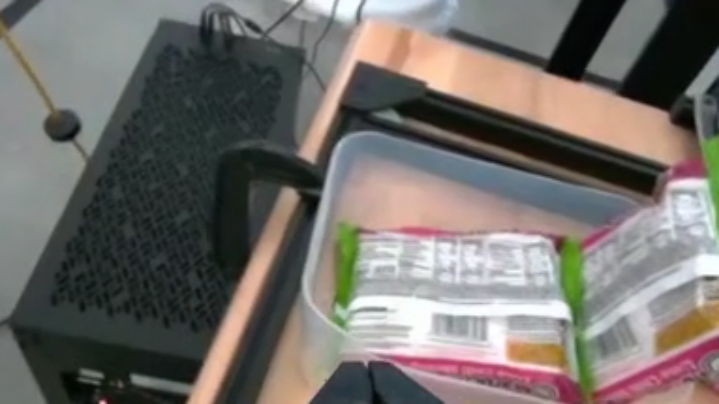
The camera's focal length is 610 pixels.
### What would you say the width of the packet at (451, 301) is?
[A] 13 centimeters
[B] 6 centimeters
A

